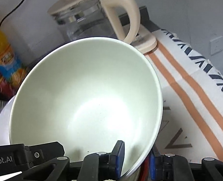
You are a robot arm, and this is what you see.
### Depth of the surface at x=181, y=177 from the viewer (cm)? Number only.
6.7

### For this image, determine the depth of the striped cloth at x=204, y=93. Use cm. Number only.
30.5

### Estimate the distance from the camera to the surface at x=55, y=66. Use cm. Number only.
17.9

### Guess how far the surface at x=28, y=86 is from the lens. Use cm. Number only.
17.0

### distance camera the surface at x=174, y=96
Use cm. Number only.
32.7

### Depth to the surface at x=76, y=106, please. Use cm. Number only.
19.7

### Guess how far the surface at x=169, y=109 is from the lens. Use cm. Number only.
31.6

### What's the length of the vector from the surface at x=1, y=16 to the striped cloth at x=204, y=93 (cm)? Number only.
57.8

